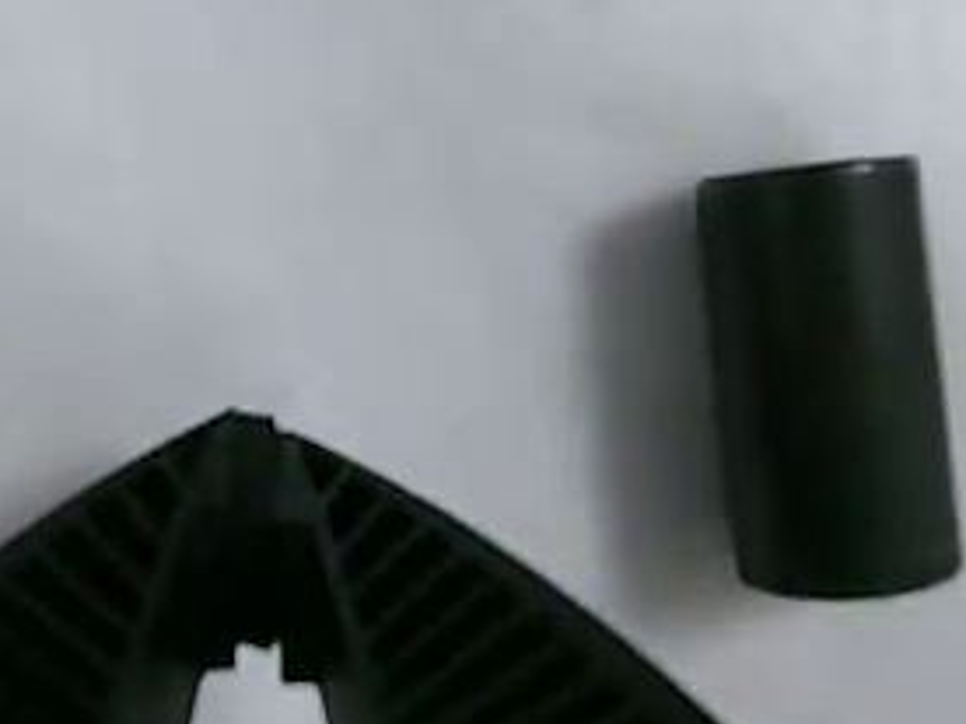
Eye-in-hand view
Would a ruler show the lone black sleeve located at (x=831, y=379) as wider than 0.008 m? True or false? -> true
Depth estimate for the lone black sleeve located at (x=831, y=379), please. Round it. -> 13 cm
